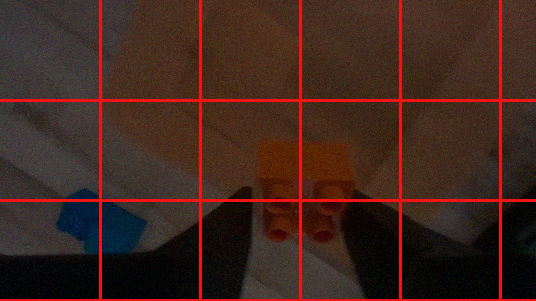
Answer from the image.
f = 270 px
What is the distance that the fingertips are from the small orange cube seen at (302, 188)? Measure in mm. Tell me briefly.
Approximately 25 mm.

